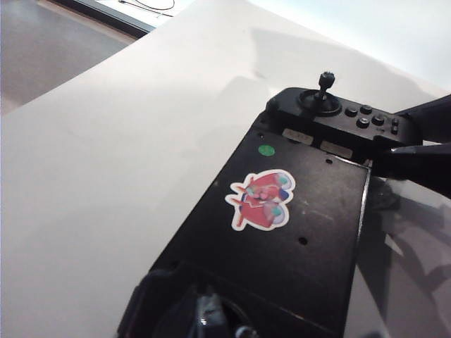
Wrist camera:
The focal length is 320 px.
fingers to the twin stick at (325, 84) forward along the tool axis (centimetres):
15
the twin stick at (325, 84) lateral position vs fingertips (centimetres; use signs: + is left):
-7
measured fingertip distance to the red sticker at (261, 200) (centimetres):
8
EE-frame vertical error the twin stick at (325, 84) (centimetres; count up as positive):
3
